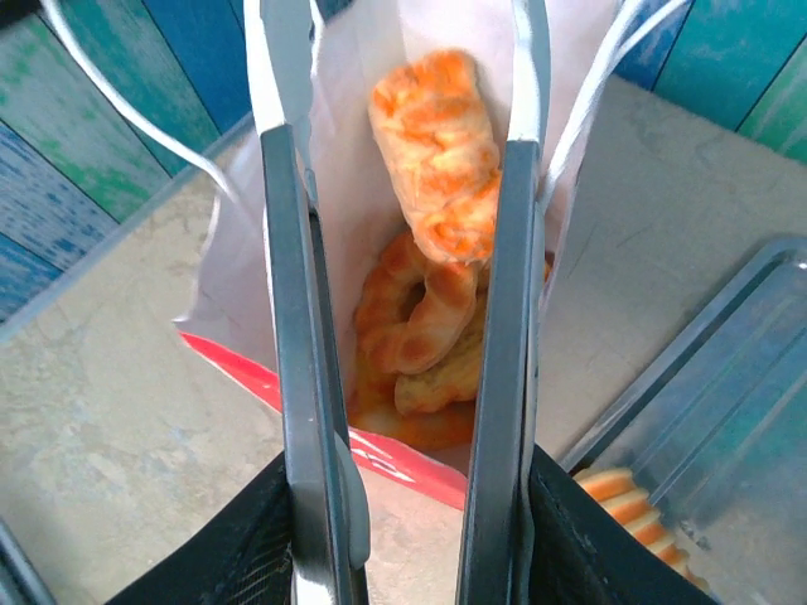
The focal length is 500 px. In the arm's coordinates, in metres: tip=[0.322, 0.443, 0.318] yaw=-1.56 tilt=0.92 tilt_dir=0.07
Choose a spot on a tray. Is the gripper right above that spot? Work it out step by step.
Tray: at (706, 366)
Going straight down, the gripper lands at: (446, 514)
Error right in the picture ~ 0.214 m
Error up in the picture ~ 0.110 m
Picture right, in the arm's axes = (cos(yaw), sin(yaw)) = (cos(-1.56), sin(-1.56)) = (0.011, -1.000)
Picture up, in the arm's axes = (-sin(yaw), cos(yaw)) = (1.000, 0.011)
Move = error right * picture right + error up * picture up = 0.214 * (0.011, -1.000) + 0.110 * (1.000, 0.011) = (0.112, -0.213) m
Goal = tip + move = (0.322, 0.443) + (0.112, -0.213) = (0.434, 0.230) m
Length of the move = sqrt(0.112**2 + (-0.213)**2) = 0.241 m
Lined up (within 0.02 m)? 0.241 >= 0.02, so no
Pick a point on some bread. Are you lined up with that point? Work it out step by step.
Bread: at (436, 163)
Going straight down, the gripper lands at: (446, 514)
Error right in the picture ~ 0.005 m (as if seen from straight overhead; perspective puts the point's pixel left of the landing spot)
Error up in the picture ~ 0.163 m
Picture right, in the arm's axes = (cos(yaw), sin(yaw)) = (cos(-1.56), sin(-1.56)) = (0.011, -1.000)
Picture up, in the arm's axes = (-sin(yaw), cos(yaw)) = (1.000, 0.011)
Move = error right * picture right + error up * picture up = 0.005 * (0.011, -1.000) + 0.163 * (1.000, 0.011) = (0.163, -0.003) m
Goal = tip + move = (0.322, 0.443) + (0.163, -0.003) = (0.485, 0.440) m
Length of the move = sqrt(0.163**2 + (-0.003)**2) = 0.163 m
Lined up (within 0.02 m)? 0.163 >= 0.02, so no
